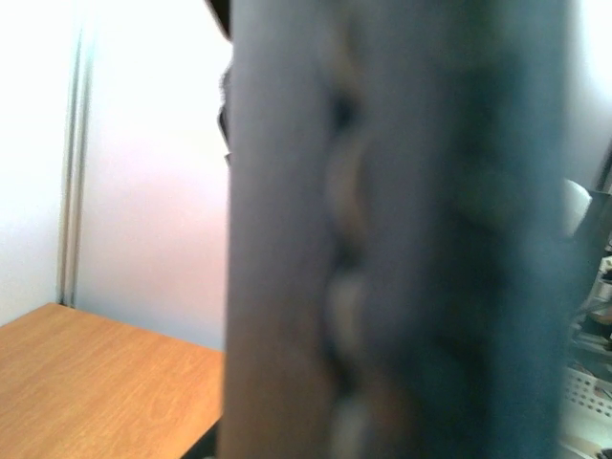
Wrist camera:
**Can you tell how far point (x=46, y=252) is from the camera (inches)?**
Its depth is about 30.4 inches.

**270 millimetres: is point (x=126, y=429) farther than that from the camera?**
Yes.

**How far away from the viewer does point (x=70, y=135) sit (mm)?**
It's 748 millimetres away.

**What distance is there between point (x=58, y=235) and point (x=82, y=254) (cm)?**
roughly 6.3 centimetres

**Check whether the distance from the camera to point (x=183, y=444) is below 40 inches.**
Yes.

